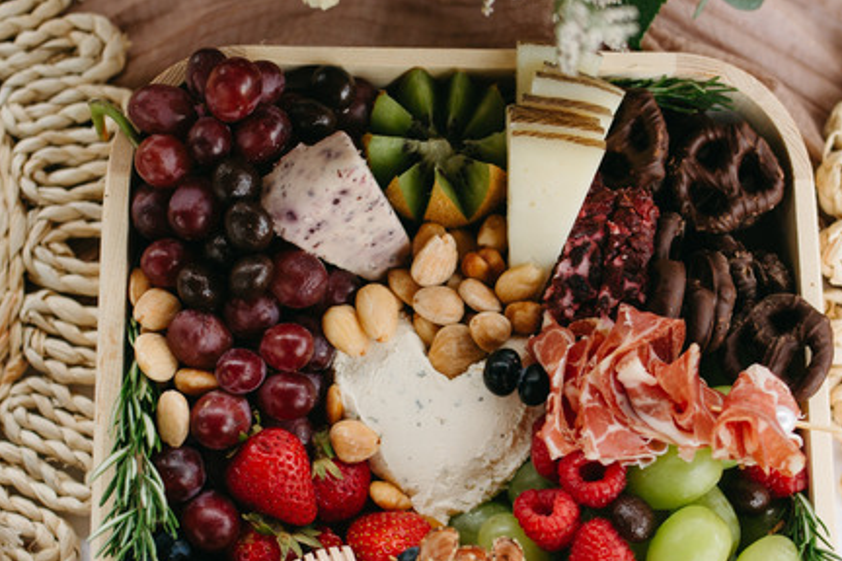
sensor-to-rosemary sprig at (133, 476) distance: 0.598 m.
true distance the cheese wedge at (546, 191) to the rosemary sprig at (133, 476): 0.206 m.
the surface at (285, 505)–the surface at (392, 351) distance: 0.083 m.
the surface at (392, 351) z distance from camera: 0.642 m.
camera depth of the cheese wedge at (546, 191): 0.616 m.
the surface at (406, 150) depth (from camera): 0.642 m.
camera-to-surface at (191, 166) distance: 0.621 m.
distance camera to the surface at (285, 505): 0.615 m.
